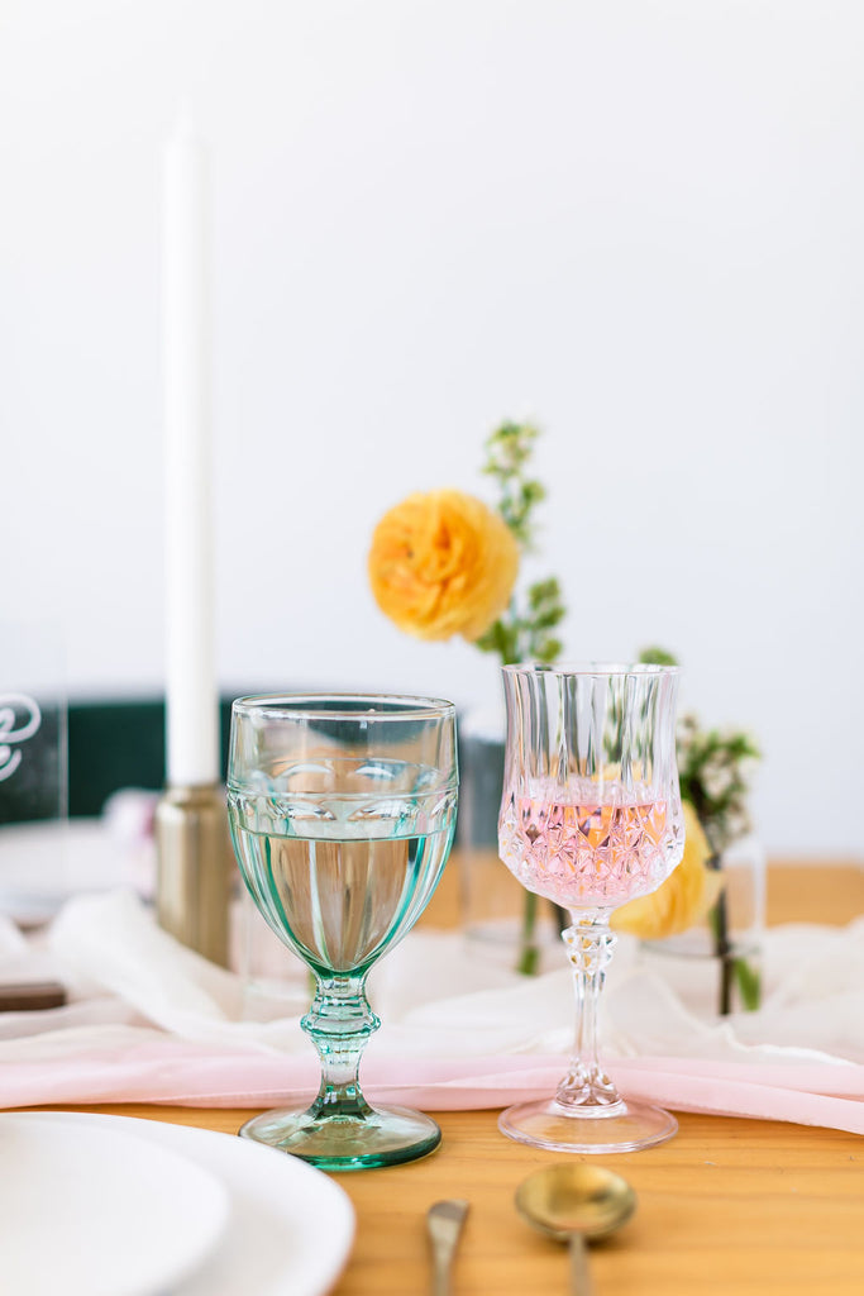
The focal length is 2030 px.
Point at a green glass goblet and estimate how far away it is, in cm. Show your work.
Position in the image: (340, 881)
Edges: (340, 695), (344, 1170)
Size in the image = √((344 - 340)² + (1170 - 695)²) = 475 px
Physical size ≈ 16.3 cm
Distance = focal length × physical size / size in the image = 2030 × 16.3 / 475 = 69.7 cm
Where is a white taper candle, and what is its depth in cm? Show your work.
Position in the image: (187, 467)
Edges: (182, 124), (194, 784)
Size in the image = √((194 - 182)² + (784 - 124)²) = 660 px
Physical size ≈ 29.7 cm
Distance = focal length × physical size / size in the image = 2030 × 29.7 / 660 = 91.3 cm
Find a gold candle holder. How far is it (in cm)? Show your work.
Position in the image: (195, 868)
Edges: (187, 787), (206, 958)
Size in the image = √((206 - 187)² + (958 - 787)²) = 172 px
Physical size ≈ 7.7 cm
Distance = focal length × physical size / size in the image = 2030 × 7.7 / 172 = 90.9 cm
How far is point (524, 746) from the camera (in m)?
0.73
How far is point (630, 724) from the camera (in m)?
0.72
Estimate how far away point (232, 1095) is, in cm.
74.7
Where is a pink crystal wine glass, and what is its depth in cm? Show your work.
Position in the image: (588, 859)
Edges: (588, 1151), (592, 665)
Size in the image = √((592 - 588)² + (1151 - 665)²) = 486 px
Physical size ≈ 17.3 cm
Distance = focal length × physical size / size in the image = 2030 × 17.3 / 486 = 72.3 cm
